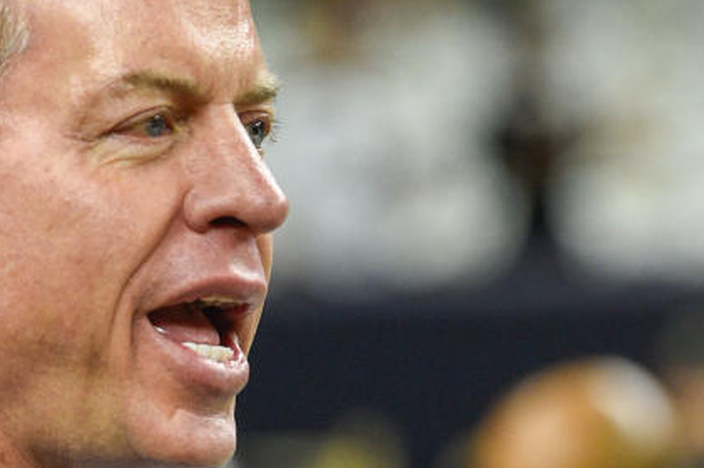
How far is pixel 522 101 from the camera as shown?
8794 millimetres

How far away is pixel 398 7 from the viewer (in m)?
10.2

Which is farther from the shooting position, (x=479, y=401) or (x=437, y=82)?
(x=437, y=82)

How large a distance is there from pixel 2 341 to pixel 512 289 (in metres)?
5.43

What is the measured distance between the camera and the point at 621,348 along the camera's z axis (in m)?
7.03

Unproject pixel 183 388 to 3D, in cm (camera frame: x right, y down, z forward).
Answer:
(-14, 13, 173)

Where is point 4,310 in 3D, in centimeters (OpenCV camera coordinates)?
(-28, 6, 170)

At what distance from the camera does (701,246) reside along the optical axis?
1025 cm

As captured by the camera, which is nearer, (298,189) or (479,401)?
(479,401)

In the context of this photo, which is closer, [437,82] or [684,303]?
[684,303]

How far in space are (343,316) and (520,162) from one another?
185 cm

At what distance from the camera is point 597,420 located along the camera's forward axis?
4.74 m

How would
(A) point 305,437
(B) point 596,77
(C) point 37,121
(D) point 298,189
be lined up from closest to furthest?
1. (C) point 37,121
2. (A) point 305,437
3. (D) point 298,189
4. (B) point 596,77

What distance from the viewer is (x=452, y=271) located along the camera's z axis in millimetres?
8900

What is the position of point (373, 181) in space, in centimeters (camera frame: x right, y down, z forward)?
(9, -21, 872)

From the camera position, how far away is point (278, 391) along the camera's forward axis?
6762 mm

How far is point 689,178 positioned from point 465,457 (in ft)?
15.3

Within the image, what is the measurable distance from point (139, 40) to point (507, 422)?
329 cm

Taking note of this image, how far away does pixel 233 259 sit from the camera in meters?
1.74

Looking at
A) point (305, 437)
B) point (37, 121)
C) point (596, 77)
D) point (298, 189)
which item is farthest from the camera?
point (596, 77)

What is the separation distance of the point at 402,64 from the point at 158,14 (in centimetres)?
824

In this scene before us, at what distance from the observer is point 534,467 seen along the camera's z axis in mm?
4717

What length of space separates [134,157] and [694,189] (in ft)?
31.3
